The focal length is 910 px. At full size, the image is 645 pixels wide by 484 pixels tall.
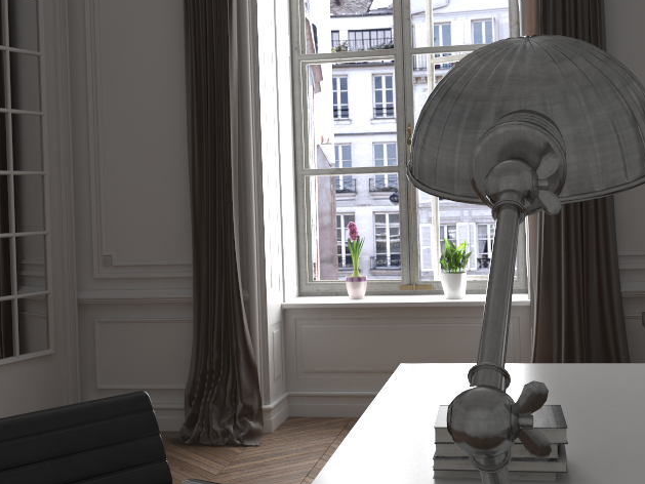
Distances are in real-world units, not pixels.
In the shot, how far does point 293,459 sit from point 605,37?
272cm

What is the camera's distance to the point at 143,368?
538 cm

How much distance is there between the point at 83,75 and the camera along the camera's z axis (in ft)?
17.7

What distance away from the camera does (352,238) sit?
5575mm

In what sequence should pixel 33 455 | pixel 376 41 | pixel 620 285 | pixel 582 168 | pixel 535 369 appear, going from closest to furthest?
pixel 582 168
pixel 33 455
pixel 535 369
pixel 620 285
pixel 376 41

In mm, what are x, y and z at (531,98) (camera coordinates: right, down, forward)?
(160, -109, 682)

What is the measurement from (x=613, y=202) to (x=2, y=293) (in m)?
3.27

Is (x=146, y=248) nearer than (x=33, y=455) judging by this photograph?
No

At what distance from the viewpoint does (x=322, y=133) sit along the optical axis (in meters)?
8.58

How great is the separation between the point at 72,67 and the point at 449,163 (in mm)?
5035

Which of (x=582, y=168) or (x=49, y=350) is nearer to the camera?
(x=582, y=168)

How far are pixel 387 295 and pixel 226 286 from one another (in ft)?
3.62

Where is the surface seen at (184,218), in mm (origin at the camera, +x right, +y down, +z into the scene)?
(-797, -136, 5291)

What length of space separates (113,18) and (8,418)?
3.99 meters

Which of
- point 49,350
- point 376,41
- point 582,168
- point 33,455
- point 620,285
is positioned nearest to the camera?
point 582,168

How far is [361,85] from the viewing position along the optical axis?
854cm

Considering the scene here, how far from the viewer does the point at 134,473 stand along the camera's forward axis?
1842 mm

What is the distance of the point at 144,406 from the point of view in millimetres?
1900

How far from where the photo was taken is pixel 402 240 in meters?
5.67

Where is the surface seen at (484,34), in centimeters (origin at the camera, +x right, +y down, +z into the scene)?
(151, -193, 830)

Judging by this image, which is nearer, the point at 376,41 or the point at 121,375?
the point at 121,375

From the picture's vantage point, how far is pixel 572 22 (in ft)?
15.2

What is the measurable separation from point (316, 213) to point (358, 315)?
3.25 m
